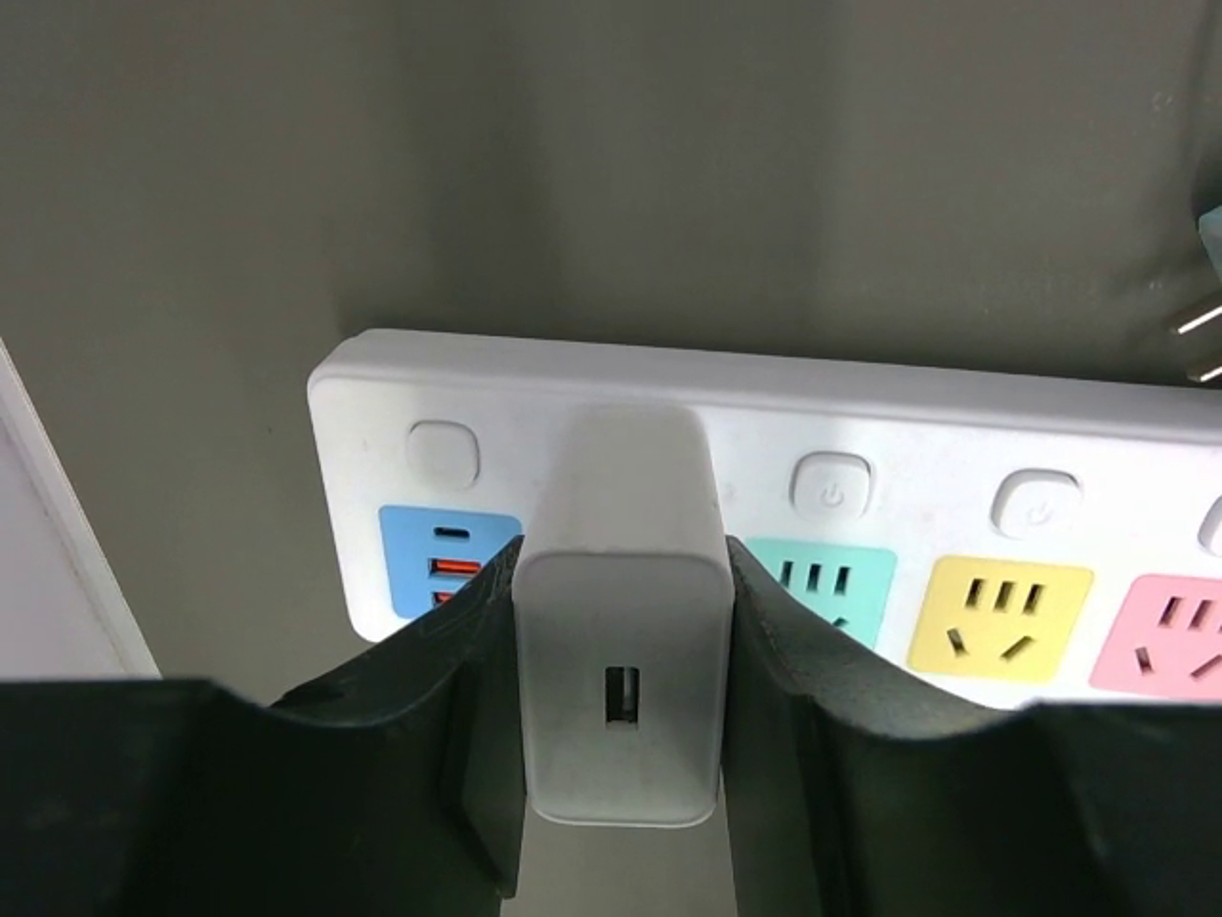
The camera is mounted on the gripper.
[request] Someone told to hand over the left one of the power strip and the white adapter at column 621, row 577, as seen in this photo, gives the power strip. Was that wrong?
[reply] yes
[request] If the power strip must end up exactly halfway across the photo, which way does it travel, left or right?
[reply] left
